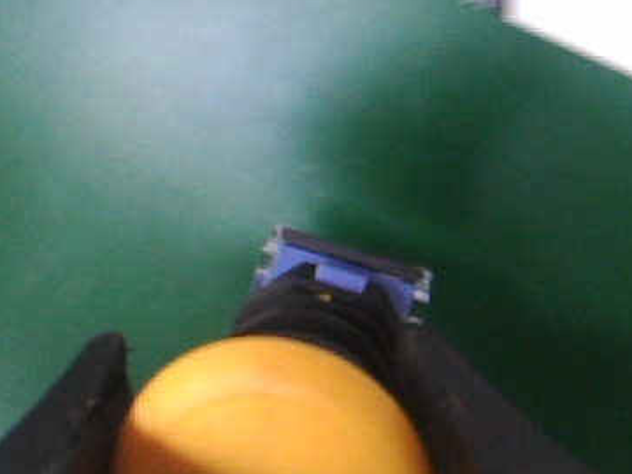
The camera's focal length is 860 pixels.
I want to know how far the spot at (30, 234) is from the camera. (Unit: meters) 0.210 meters.
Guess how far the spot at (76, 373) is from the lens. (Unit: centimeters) 10.1 centimeters.
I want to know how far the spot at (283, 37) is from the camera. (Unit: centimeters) 19.7 centimeters.
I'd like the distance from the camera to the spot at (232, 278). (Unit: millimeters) 207 millimeters.
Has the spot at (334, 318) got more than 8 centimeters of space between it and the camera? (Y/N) Y.
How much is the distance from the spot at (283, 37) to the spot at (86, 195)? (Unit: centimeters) 6.1 centimeters.
